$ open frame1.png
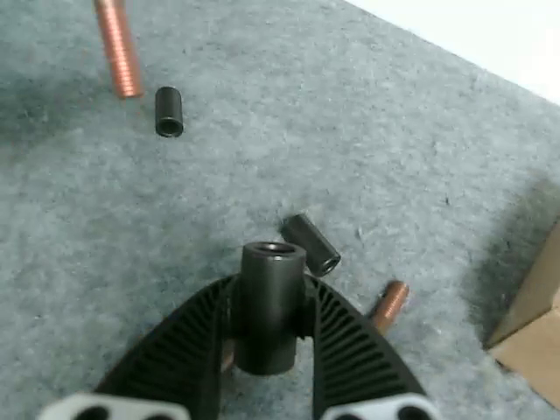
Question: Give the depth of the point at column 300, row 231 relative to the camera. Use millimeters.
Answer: Its depth is about 216 millimetres.

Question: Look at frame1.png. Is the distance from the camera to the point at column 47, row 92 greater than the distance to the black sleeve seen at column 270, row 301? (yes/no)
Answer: yes

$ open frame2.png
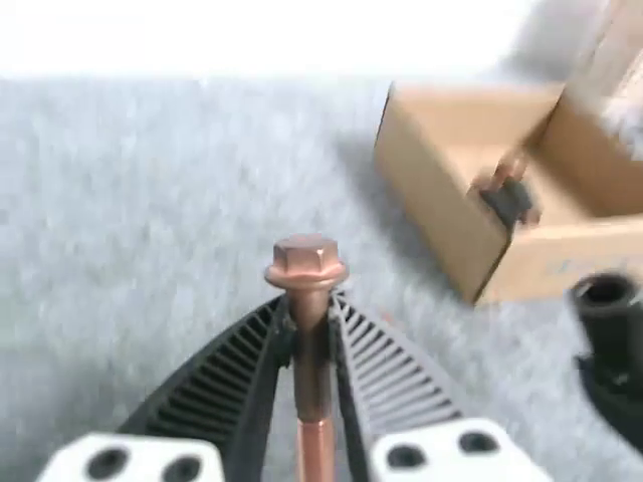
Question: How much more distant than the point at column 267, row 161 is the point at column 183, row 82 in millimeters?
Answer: Estimated 56 millimetres.

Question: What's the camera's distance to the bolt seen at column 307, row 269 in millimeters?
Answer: The camera is 115 millimetres from the bolt seen at column 307, row 269.

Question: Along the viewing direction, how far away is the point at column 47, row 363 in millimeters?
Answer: 183 millimetres, roughly.

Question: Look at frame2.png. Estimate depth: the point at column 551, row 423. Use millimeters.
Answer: Looks like 203 millimetres.

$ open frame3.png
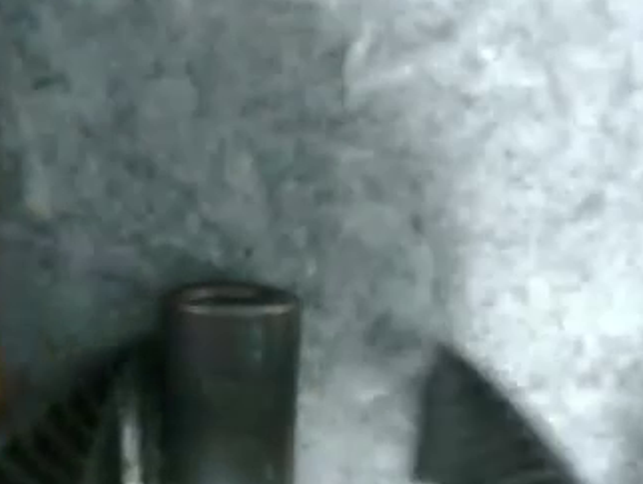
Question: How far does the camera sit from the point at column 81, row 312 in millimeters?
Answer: Depth: 106 millimetres.

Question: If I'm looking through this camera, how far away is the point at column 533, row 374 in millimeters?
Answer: About 126 millimetres.

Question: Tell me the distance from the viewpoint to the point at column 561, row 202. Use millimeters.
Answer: 123 millimetres.

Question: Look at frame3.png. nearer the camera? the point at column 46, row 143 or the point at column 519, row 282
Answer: Should be the point at column 46, row 143.

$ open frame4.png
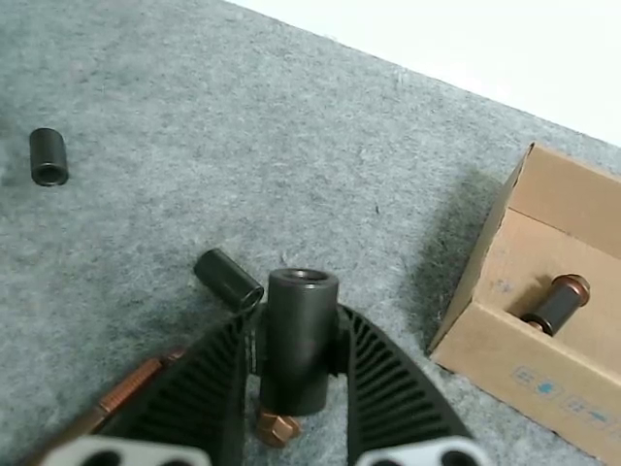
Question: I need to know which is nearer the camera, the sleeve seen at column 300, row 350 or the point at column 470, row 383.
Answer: Looks like the sleeve seen at column 300, row 350.

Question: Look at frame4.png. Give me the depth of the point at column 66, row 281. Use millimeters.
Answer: The camera is 210 millimetres from the point at column 66, row 281.

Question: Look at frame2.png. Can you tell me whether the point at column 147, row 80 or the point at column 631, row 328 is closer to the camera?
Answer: The point at column 631, row 328 is the nearer one.

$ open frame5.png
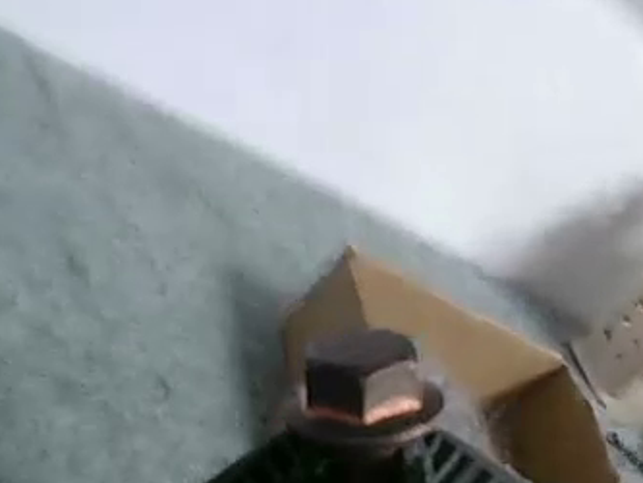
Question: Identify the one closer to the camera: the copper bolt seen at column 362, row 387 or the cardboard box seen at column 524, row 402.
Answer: the copper bolt

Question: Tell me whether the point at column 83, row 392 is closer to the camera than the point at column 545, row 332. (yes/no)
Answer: yes

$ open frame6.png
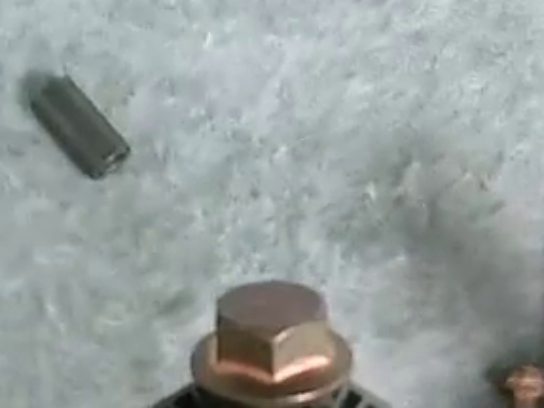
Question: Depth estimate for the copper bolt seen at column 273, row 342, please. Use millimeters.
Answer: Its depth is about 101 millimetres.

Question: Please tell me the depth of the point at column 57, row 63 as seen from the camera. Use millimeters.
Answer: About 316 millimetres from the camera.

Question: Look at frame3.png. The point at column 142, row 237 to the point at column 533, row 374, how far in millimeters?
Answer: The distance is about 56 millimetres.

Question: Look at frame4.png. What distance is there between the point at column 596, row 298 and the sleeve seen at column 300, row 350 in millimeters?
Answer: 222 millimetres

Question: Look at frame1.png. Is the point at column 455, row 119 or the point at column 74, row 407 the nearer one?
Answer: The nearer one is the point at column 74, row 407.

